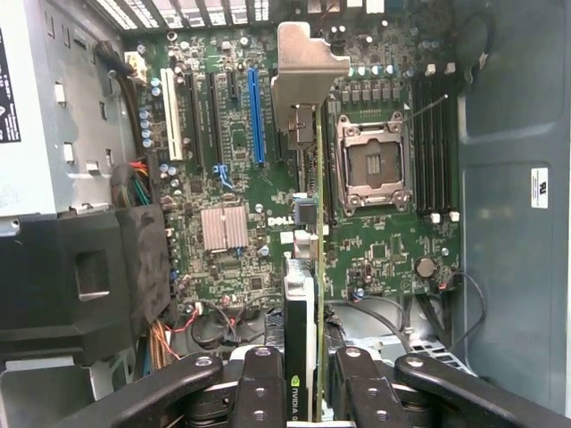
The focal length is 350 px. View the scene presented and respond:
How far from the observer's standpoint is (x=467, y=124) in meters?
0.351

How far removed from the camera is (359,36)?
0.343 m

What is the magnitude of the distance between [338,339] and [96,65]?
28.5 cm

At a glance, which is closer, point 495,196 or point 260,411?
point 260,411

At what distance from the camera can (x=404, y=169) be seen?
36.1 cm

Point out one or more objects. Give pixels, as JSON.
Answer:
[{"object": "GPU", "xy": [318, 267]}]

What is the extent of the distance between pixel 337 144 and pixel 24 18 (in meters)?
0.258

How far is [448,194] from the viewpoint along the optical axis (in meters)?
0.366

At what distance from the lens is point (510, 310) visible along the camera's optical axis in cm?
30.1

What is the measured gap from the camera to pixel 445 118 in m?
0.358

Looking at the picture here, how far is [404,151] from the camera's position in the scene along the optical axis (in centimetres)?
35.9

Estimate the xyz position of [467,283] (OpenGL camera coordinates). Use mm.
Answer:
(192, -69, -367)

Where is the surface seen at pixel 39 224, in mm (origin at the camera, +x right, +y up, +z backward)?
(-146, -4, -208)

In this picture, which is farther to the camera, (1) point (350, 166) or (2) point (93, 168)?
(1) point (350, 166)

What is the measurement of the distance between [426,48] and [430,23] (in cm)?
2.6

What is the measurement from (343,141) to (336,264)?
0.418 feet

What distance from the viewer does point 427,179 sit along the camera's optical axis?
36.4 centimetres
